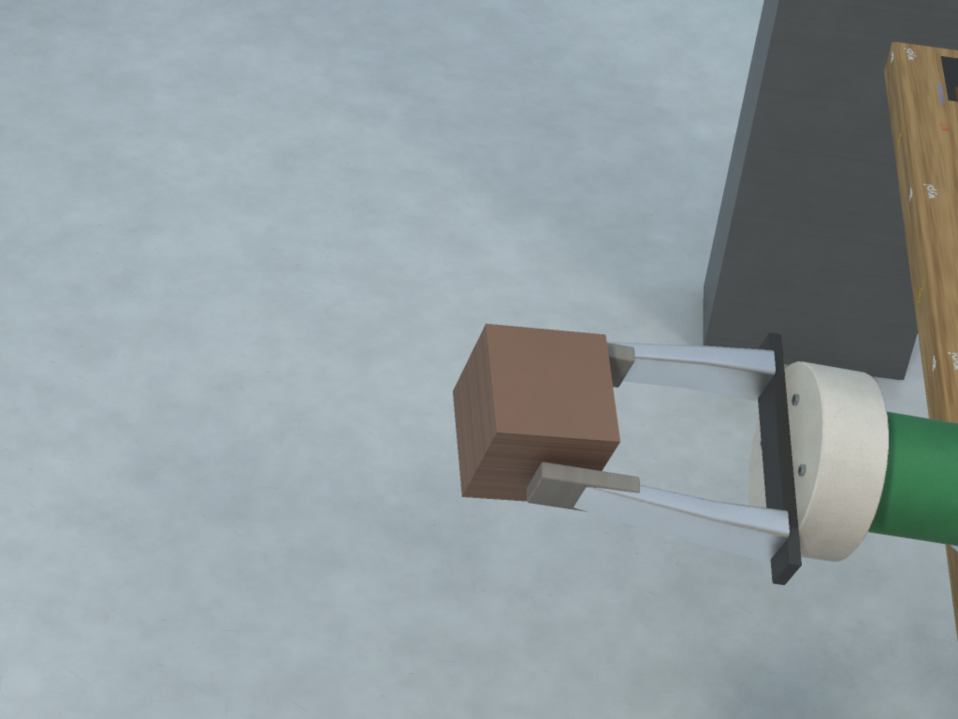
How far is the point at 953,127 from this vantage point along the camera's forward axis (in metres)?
1.497

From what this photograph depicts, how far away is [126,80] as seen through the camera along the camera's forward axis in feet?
9.503

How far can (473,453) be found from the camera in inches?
32.48

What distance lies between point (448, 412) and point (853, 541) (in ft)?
5.156

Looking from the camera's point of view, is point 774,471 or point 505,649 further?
point 505,649

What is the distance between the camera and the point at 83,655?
6.712ft

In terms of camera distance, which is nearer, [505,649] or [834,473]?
[834,473]

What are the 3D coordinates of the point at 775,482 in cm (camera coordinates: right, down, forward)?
(12.1, 5.0, 84.9)

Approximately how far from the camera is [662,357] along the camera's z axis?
2.818 ft

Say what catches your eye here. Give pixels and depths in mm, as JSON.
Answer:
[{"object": "cube", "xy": [532, 408], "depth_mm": 807}]

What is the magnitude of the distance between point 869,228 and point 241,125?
901 mm

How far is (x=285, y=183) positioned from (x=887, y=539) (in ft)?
3.062

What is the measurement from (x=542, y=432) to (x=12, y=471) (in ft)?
5.046

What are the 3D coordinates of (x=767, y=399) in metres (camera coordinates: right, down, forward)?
(0.121, 0.017, 0.873)

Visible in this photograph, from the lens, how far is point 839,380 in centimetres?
84.3

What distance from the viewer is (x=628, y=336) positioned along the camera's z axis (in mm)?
2550

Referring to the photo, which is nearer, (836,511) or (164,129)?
(836,511)

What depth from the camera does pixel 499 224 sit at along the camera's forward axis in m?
2.713
